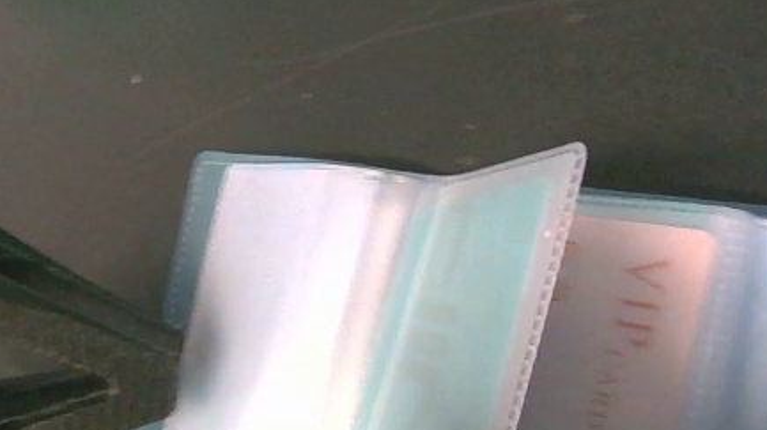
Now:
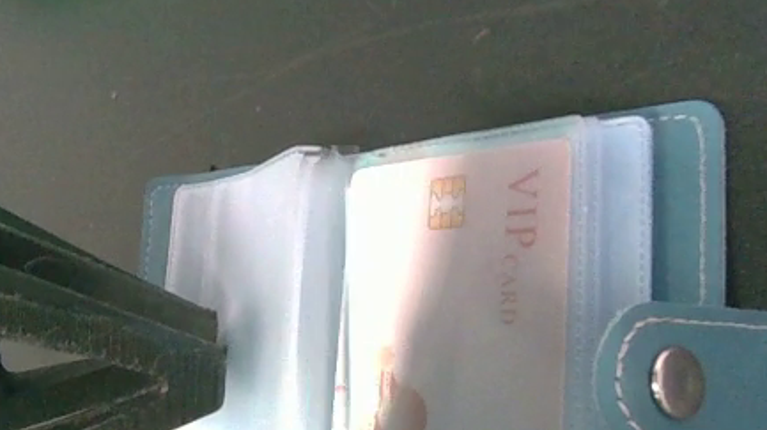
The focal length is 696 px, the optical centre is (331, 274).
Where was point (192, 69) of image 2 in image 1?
[227, 54]
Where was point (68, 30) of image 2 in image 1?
[84, 13]
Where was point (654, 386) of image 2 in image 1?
moved
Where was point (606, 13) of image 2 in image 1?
out of view
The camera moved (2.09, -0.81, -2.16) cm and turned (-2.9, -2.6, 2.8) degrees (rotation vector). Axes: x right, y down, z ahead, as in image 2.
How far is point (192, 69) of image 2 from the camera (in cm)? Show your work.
Match in image 1: (227, 54)
Lens distortion: small
Without the rotation = (227, 54) rotated by (2.9, 2.6, -2.8) degrees = (246, 21)
Parallax in x = 246 - 192 = 54 px
Pixels from centre = 246 - 331 = -85 px
Depth = (focal length × move right - pixels from centre × move ahead) / parallax = (696 × 2.09 - (-85) × (-2.16)) / 54 = (1454.64 - 183.6) / 54 = 1271.04 / 54 = 23.5 cm
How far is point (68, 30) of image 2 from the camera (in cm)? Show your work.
Match in image 1: (84, 13)
Lens distortion: small
Without the rotation = (84, 13) rotated by (2.9, 2.6, -2.8) degrees = (101, -12)
Parallax in y = -12 - 30 = -42 px
Pixels from centre = -12 - 274 = -286 px
Depth = (focal length × move down - pixels from centre × move ahead) / parallax = (696 × (-0.81) - (-286) × (-2.16)) / (-42) = (-563.76 - 617.76) / (-42) = -1181.52 / (-42) = 28.1 cm
